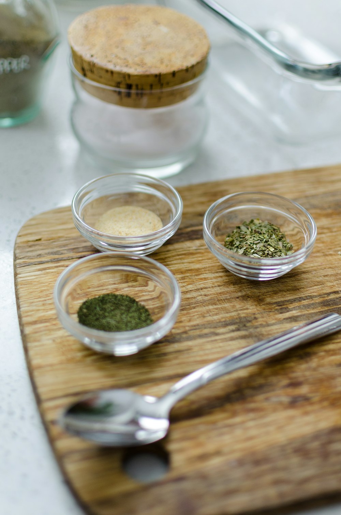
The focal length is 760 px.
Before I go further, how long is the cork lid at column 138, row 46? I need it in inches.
about 3.3 inches
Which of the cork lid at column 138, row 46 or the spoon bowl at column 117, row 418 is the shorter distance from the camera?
the spoon bowl
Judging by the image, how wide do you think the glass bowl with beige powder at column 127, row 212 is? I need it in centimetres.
about 6.5 centimetres
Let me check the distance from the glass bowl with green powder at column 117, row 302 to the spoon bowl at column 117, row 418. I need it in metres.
about 0.073 metres
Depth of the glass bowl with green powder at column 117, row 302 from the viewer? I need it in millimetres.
about 400 millimetres
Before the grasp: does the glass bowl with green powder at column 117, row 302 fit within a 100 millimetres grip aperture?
yes
